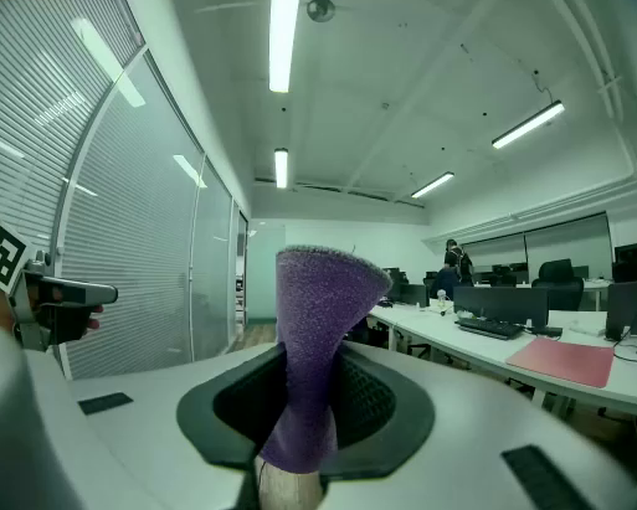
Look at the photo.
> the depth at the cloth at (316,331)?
about 0.09 metres
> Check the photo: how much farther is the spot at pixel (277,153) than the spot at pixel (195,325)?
about 0.88 metres
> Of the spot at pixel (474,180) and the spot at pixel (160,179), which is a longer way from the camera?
the spot at pixel (474,180)
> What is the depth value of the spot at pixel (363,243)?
about 4.80 metres
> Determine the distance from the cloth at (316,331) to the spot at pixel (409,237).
about 5.67 metres
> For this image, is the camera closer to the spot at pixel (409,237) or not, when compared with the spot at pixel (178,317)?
no
